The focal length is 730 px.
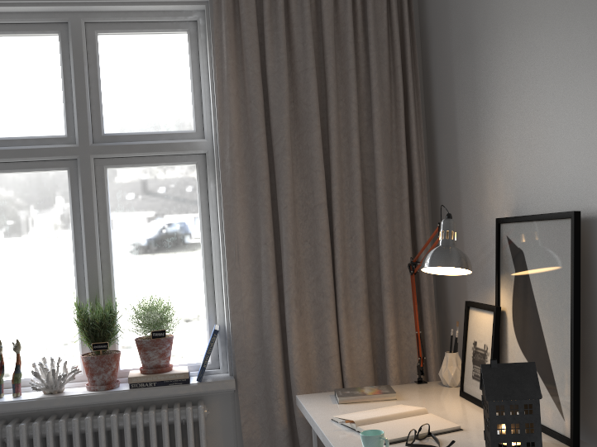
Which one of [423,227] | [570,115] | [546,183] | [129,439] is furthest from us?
[423,227]

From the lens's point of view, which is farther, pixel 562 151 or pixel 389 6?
pixel 389 6

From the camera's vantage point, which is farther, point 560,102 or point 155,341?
point 155,341

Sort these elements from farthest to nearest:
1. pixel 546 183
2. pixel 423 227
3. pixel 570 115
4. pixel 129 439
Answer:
pixel 423 227
pixel 129 439
pixel 546 183
pixel 570 115

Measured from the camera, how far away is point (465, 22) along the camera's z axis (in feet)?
8.73

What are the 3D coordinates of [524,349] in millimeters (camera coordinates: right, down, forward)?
(675, 375, 2165)

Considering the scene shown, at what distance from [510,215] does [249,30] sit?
1.27 meters

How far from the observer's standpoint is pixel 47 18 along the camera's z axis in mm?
3008

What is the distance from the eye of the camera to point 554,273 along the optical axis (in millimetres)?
1996

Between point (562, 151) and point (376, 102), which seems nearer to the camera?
point (562, 151)

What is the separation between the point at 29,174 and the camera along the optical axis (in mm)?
3026

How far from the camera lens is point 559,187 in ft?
6.75

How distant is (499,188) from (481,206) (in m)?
0.17

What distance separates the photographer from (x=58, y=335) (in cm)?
302

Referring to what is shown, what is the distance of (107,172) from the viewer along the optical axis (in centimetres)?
307

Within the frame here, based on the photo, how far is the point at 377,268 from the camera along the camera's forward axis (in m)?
3.03

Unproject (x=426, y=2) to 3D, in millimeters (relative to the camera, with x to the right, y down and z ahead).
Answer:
(532, -919, 3070)

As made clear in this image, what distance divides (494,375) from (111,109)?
1.99 metres

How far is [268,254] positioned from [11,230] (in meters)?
1.06

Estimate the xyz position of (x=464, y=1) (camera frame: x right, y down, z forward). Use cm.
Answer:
(60, -80, 267)

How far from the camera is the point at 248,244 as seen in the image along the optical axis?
294 centimetres

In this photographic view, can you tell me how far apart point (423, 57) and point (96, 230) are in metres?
1.55

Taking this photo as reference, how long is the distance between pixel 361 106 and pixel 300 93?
27 cm
